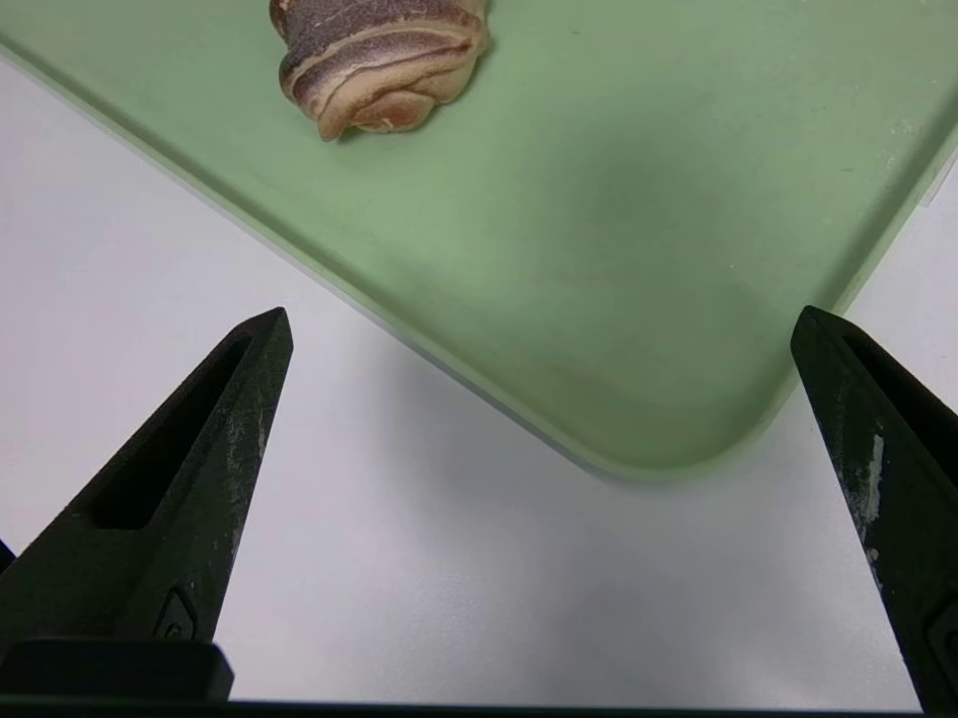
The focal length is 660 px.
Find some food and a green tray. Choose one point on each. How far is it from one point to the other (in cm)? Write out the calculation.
Food: at (384, 42), depth ≈ 18.7 cm
Green tray: at (664, 182), depth ≈ 19.8 cm
Gap in the image plane ≈ 9.1 cm
Depth gap = 19.8 − 18.7 = 1.1 cm
Distance = √(gap in the image plane² + depth gap²) = √(9.1² + 1.1²) = 9.2 cm
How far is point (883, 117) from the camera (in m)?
0.186
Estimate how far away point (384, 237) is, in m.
0.217
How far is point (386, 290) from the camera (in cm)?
21.3
